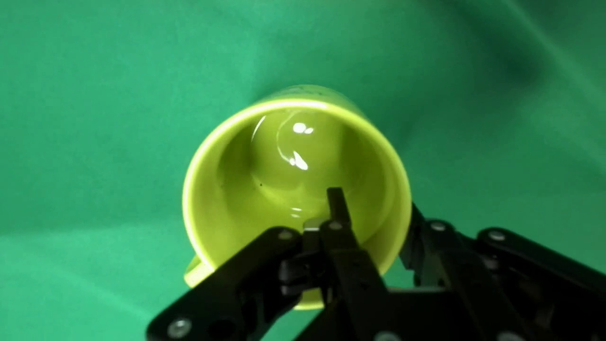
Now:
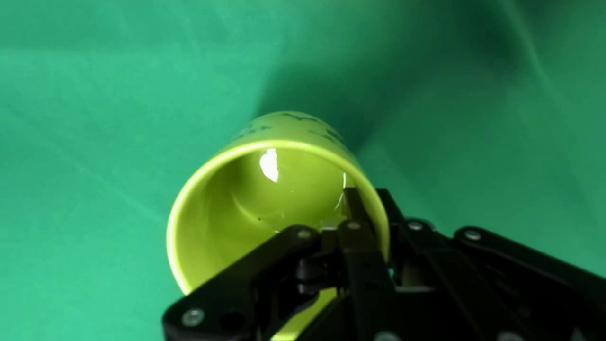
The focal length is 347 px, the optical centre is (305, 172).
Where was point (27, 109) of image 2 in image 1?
[112, 279]
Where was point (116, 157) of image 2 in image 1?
hidden
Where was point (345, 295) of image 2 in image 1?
on the gripper
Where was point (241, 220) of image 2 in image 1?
moved
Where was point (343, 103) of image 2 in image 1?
hidden
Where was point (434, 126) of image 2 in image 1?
hidden
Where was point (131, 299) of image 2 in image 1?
out of view
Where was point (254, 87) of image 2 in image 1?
hidden
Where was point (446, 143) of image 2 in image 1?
hidden
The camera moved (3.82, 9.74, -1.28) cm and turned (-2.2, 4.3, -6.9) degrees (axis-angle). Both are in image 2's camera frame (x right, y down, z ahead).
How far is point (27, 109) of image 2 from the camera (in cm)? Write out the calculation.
In image 1: (112, 279)
Lens distortion: small
Without the rotation = (112, 279) rotated by (2.2, -4.3, 6.9) degrees = (67, 243)
Disparity in y = 243 − 109 = 134 px
Pixels from centre = 243 − 172 = 71 px
Depth = (focal length × move down − pixels from centre × move ahead) / disparity = (347 × 9.74 − 71 × (-1.28)) / 134 = (3379.78 − (-90.88)) / 134 = 3470.66 / 134 = 25.9 cm
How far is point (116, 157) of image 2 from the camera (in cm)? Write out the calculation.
In image 1: hidden, so can't triangulate
Estimated depth ≈ 27.2 cm
